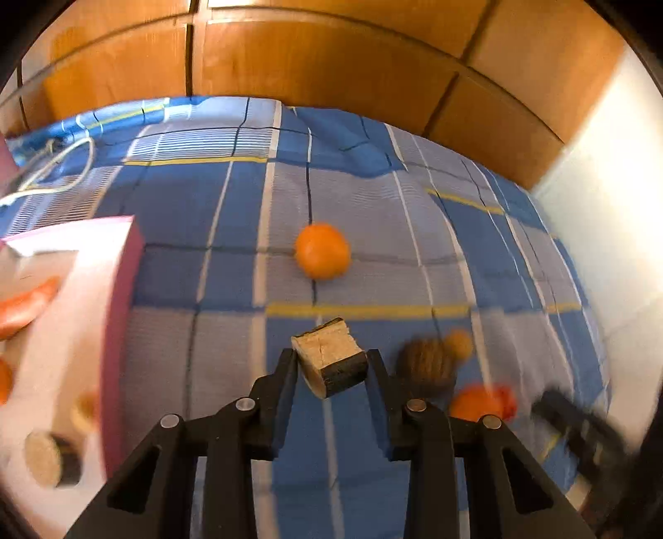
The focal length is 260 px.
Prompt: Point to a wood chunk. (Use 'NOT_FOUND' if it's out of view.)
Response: (330, 362)

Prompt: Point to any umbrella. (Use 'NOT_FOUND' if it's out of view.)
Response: NOT_FOUND

